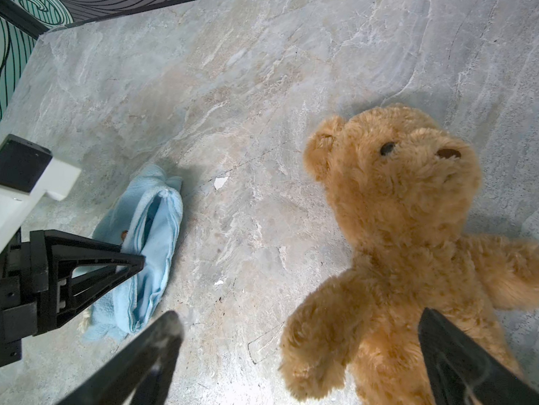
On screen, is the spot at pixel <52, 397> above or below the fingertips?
In the photo, the spot at pixel <52, 397> is below the fingertips.
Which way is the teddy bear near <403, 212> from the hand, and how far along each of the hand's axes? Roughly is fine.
Move the gripper 7 cm to the right, 0 cm up and 7 cm forward.
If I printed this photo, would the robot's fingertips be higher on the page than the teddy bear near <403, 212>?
No.
